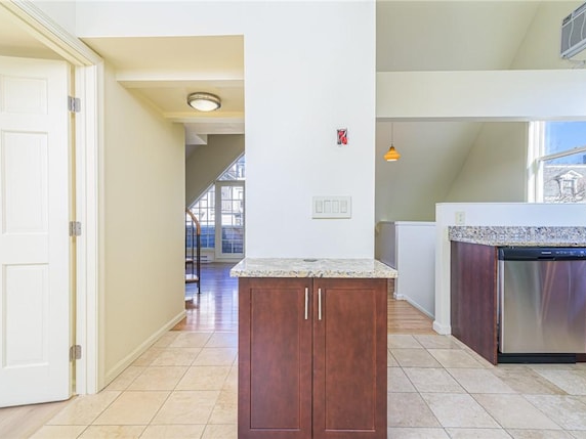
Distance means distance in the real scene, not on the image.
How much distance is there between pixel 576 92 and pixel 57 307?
14.7ft

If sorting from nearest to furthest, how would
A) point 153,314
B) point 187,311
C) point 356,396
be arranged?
point 356,396 < point 153,314 < point 187,311

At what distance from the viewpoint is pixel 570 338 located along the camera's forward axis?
231 centimetres

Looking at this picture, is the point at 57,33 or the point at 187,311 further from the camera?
the point at 187,311

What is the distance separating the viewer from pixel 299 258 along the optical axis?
5.60ft

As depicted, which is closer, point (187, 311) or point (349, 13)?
point (349, 13)

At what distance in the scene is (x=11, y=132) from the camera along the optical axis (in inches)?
68.7

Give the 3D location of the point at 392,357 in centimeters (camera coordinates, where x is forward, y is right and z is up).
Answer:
(243, 82, -113)

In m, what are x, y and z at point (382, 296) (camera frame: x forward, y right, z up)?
(1.35, 0.41, -0.35)

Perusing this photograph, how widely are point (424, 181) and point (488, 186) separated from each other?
47.5 inches

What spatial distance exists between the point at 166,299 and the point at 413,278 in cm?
318

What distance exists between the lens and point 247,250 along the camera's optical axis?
5.74ft

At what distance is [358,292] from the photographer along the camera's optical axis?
1.36 metres

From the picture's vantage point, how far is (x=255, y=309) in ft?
4.45

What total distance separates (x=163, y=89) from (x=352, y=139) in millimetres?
1630

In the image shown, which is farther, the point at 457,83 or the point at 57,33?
the point at 457,83

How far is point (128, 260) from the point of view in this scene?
227 centimetres

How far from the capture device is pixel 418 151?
18.4ft

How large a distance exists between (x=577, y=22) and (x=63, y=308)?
4877mm

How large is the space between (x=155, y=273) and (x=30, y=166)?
1.30 m

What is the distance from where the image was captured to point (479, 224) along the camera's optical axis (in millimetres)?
2887

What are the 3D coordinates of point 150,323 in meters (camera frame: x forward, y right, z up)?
(2.63, -1.28, -0.94)

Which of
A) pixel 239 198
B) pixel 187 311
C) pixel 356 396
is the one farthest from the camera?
pixel 239 198
